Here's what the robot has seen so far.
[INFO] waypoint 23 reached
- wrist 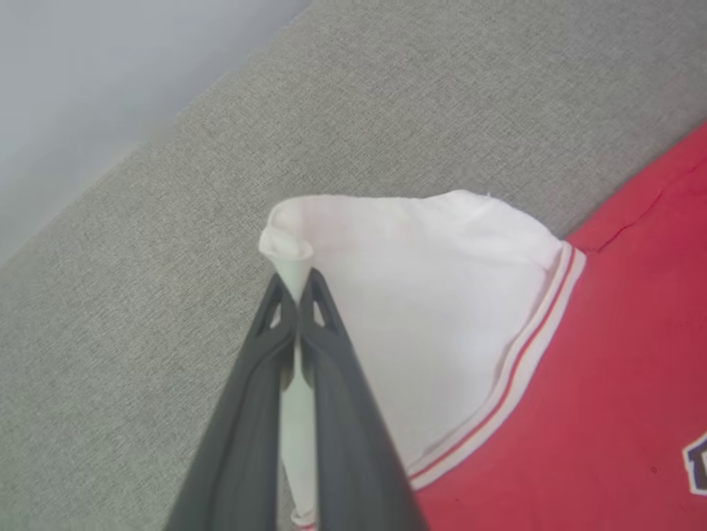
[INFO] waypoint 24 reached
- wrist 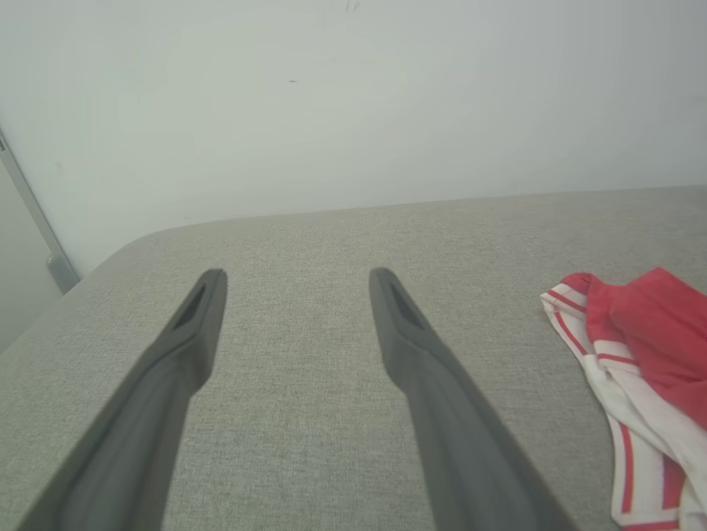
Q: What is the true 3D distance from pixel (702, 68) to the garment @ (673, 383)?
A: Straight-line distance, pixel (702, 68) to the garment @ (673, 383): 25.3 inches.
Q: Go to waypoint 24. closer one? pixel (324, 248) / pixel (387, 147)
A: Between pixel (324, 248) and pixel (387, 147), the lens is nearest to pixel (324, 248).
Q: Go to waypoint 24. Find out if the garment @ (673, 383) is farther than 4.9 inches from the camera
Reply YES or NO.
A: YES.
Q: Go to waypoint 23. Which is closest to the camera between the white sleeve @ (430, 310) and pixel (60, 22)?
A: Comparing the white sleeve @ (430, 310) and pixel (60, 22), the smaller distance from the camera belongs to the white sleeve @ (430, 310).
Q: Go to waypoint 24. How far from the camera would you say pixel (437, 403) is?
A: The camera's distance to pixel (437, 403) comes out to 2.7 inches.
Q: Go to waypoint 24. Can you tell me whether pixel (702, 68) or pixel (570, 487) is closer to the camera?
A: Checking pixel (702, 68) against pixel (570, 487), the one with less depth is pixel (570, 487).
